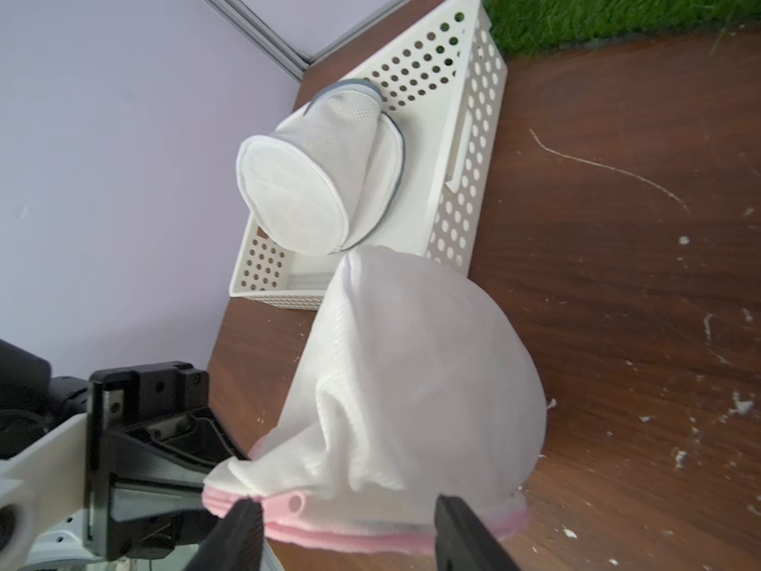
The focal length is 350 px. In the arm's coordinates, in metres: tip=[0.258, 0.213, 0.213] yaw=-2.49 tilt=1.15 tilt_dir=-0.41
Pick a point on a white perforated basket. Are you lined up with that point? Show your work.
White perforated basket: pixel (437, 71)
Going straight down, the gripper lands at: (580, 514)
Error right in the image ≈ -0.018 m
Error up in the image ≈ 0.387 m
Image right, in the arm's axes = (cos(yaw), sin(yaw)) = (cos(-2.49), sin(-2.49)) = (-0.795, -0.606)
Image up, in the arm's axes = (-sin(yaw), cos(yaw)) = (0.606, -0.795)
Move = error right × image right + error up × image up = -0.018 × (-0.795, -0.606) + 0.387 × (0.606, -0.795) = (0.249, -0.297) m
Goal = tip + move = (0.258, 0.213) + (0.249, -0.297) = (0.507, -0.084) m
Length of the move = √(0.249² + (-0.297)²) = 0.388 m
Lined up (within 0.02 m)? 0.388 ≥ 0.02, so no
